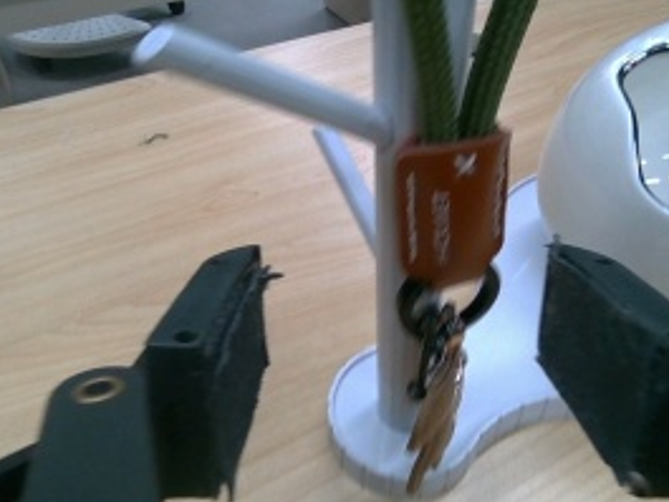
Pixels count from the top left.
Quick check: width of the orange tag @ x=450, y=172 in mm? No need to be exact. Return JSON. -> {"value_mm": 23}
What's the distance from my viewpoint to the orange tag @ x=450, y=172 in mm? No need to be exact. Return JSON. -> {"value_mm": 113}
